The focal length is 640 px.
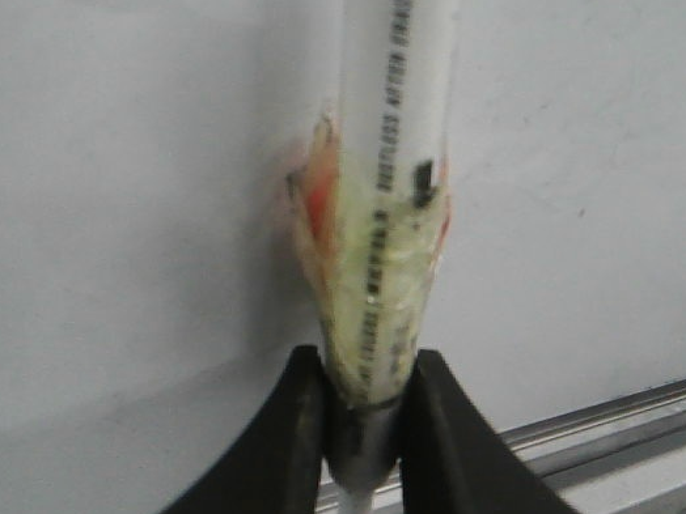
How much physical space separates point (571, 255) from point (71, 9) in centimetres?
12.2

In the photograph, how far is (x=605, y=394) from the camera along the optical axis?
0.20 m

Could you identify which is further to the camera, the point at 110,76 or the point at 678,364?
the point at 678,364

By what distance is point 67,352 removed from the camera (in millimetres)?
126

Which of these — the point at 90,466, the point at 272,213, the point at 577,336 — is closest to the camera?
the point at 272,213

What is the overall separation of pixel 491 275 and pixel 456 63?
0.184 feet

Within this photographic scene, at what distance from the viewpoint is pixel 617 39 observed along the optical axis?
127 millimetres

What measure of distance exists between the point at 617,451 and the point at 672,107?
14.5 cm

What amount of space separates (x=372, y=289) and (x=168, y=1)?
0.05 metres

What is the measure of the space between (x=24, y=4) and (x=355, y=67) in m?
0.05

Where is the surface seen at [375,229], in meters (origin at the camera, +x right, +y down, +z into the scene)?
(0.005, -0.004, 0.096)

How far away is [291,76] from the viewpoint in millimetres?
109

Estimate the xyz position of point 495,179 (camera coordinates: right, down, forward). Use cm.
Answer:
(3.3, -1.7, 13.6)

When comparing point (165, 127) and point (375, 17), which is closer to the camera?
point (375, 17)

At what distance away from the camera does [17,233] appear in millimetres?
109

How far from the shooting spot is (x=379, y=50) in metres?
0.08

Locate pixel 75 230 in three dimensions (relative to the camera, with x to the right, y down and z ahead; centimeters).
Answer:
(-4.5, -0.5, 11.2)

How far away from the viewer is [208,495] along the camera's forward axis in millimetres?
72

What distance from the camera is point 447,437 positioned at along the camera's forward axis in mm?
85

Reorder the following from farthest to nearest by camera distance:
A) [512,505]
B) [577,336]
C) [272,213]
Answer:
[577,336] → [272,213] → [512,505]

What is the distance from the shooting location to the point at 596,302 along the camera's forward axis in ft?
0.57

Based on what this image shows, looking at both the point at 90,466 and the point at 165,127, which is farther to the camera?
the point at 90,466
